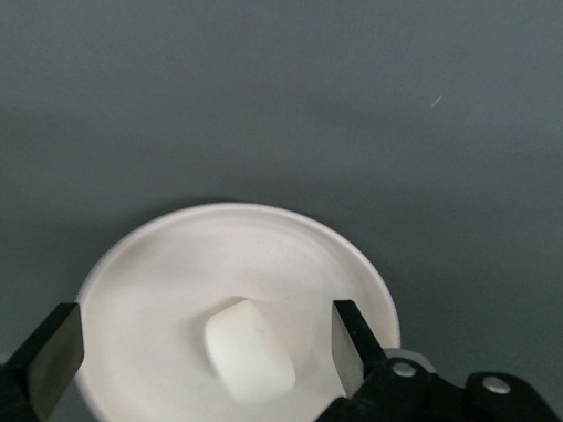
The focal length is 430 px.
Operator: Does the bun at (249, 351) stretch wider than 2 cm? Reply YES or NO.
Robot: YES.
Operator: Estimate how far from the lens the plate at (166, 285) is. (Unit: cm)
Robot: The camera's distance to the plate at (166, 285) comes out to 26.8 cm.
